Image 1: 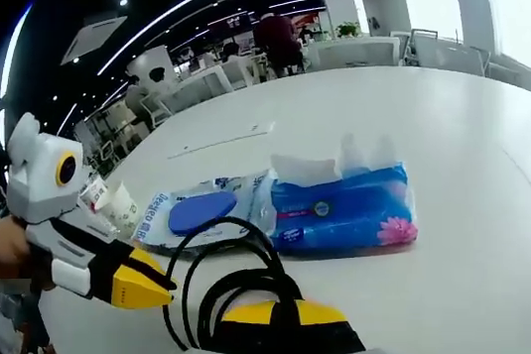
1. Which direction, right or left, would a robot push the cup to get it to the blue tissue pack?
right
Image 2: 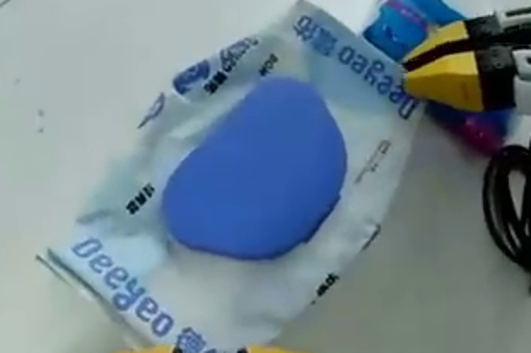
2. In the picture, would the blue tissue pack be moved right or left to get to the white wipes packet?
left
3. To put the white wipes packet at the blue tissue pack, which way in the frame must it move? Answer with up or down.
up
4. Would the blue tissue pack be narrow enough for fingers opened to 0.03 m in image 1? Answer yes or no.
no
